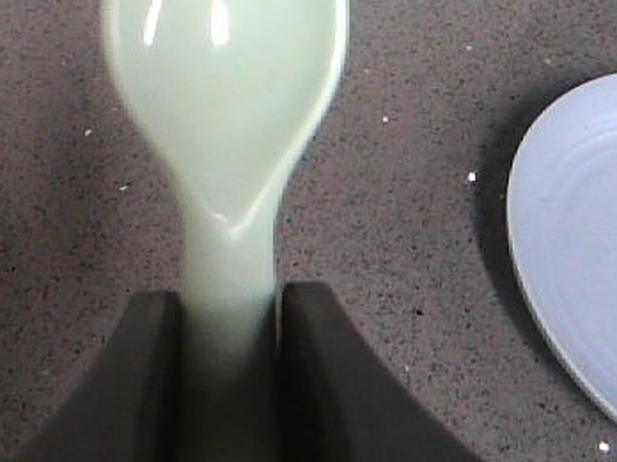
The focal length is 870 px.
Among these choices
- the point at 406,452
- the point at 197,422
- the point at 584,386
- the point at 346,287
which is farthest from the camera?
the point at 346,287

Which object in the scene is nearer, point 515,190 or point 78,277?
point 78,277

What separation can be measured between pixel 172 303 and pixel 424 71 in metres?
0.415

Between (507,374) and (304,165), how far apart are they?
5.50 inches

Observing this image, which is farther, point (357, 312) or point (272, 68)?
point (357, 312)

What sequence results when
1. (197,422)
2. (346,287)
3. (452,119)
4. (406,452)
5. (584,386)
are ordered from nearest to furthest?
(406,452) < (197,422) < (584,386) < (346,287) < (452,119)

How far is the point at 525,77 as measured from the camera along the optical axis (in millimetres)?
515

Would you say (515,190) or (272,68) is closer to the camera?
(272,68)

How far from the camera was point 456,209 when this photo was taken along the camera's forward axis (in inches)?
18.25

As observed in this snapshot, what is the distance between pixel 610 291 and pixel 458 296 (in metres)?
0.074

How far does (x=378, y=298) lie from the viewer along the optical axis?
43.3cm

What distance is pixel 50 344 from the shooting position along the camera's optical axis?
39.2cm

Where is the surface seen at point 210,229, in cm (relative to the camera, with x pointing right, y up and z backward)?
(-1.3, 0.0, -11.6)

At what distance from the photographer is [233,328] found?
116 millimetres

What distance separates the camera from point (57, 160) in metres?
0.434

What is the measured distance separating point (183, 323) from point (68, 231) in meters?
0.322

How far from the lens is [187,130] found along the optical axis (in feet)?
0.388

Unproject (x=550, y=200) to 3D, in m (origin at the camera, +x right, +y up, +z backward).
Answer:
(0.122, 0.016, -0.461)

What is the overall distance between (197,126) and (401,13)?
0.426 meters

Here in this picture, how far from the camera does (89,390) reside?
0.293 ft

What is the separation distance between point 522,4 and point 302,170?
0.632ft

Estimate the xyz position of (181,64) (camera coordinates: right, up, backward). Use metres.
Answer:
(-0.017, 0.023, -0.118)

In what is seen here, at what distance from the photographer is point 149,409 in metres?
0.087
